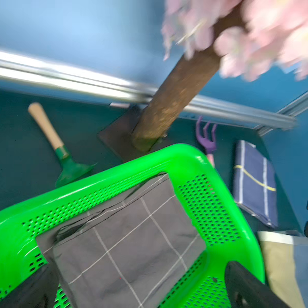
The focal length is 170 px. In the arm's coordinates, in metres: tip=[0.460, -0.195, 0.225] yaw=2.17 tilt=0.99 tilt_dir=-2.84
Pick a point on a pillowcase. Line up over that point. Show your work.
Pillowcase: pixel (125, 248)
Going straight down, the gripper lands at: (91, 250)
Gap right in the image ≈ 0.051 m
Gap up in the image ≈ 0.002 m
Image right, in the arm's axes = (cos(yaw), sin(yaw)) = (cos(2.17), sin(2.17)) = (-0.564, 0.826)
Image up, in the arm's axes = (-sin(yaw), cos(yaw)) = (-0.826, -0.564)
Move = gap right × image right + gap up × image up = 0.051 × (-0.564, 0.826) + 0.002 × (-0.826, -0.564) = (-0.030, 0.041) m
New position = tip + move = (0.460, -0.195) + (-0.030, 0.041) = (0.430, -0.154) m
Length of the move = √((-0.030)² + 0.041²) = 0.051 m
Lined up to begin with (within 0.02 m)? 0.051 ≥ 0.02, so no
